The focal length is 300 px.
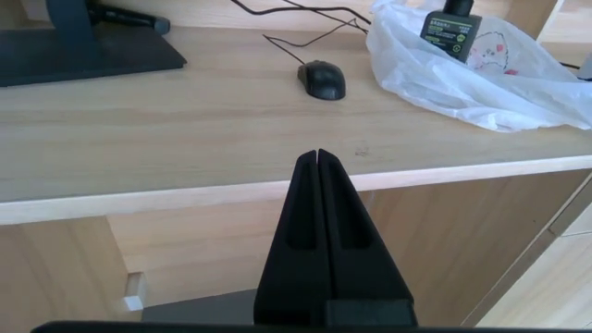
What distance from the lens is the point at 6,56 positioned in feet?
1.19

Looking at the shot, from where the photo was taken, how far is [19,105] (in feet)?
0.98

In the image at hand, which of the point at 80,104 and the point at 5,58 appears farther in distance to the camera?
the point at 5,58

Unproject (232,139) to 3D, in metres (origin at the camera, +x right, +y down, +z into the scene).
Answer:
(-0.059, -0.033, 0.285)

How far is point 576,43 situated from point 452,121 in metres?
0.74

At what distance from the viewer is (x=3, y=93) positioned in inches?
12.44

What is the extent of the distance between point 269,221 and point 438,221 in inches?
20.10

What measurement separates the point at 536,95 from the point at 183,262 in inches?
39.23

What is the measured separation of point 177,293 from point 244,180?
1035mm

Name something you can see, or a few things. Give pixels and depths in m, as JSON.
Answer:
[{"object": "dark pump bottle", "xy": [451, 33], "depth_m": 0.396}, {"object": "black mouse", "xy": [323, 79], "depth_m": 0.376}, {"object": "translucent white shopping bag", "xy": [481, 75], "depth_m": 0.341}]

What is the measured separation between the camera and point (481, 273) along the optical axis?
0.55 metres

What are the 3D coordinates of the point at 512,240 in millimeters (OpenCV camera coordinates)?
(357, 107, 480)

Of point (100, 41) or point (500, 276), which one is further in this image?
point (500, 276)

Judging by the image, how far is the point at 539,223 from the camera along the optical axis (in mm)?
438

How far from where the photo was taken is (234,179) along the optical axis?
23.6 centimetres

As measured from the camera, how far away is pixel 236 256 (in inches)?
40.96

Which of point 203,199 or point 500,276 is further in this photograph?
point 500,276

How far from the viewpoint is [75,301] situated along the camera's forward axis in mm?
613
